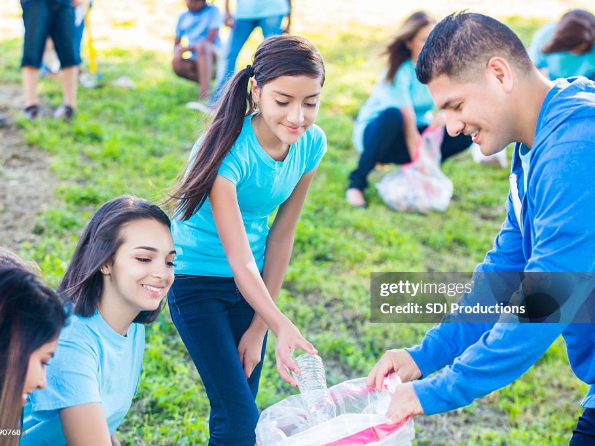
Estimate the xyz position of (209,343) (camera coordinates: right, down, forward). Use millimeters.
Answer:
(-300, 410, 2427)

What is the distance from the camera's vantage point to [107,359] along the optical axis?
2245 millimetres

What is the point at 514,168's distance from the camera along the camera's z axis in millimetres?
2124

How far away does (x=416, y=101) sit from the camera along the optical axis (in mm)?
5580

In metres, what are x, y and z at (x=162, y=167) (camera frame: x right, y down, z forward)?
(-1.03, -0.43, 5.45)

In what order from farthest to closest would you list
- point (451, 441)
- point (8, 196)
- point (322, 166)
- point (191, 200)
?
point (322, 166), point (8, 196), point (451, 441), point (191, 200)

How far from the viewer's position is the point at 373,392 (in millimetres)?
2187

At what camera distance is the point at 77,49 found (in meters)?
6.19

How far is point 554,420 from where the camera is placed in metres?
3.28

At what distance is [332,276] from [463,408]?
4.18ft

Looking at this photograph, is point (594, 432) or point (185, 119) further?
point (185, 119)

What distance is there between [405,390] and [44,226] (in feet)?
10.7

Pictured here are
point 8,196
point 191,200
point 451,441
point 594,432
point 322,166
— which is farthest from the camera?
point 322,166

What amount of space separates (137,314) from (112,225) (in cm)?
30

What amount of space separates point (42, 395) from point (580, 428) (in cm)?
153

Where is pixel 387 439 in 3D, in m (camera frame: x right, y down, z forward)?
(0.23, 0.56, 1.85)

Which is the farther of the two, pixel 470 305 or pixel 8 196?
pixel 8 196

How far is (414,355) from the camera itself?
6.97 ft

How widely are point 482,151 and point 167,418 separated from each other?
72.9 inches

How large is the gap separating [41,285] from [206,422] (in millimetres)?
1333

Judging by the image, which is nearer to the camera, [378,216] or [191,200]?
[191,200]

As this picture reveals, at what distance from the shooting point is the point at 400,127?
17.9ft

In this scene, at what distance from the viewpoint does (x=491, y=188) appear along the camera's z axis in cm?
598
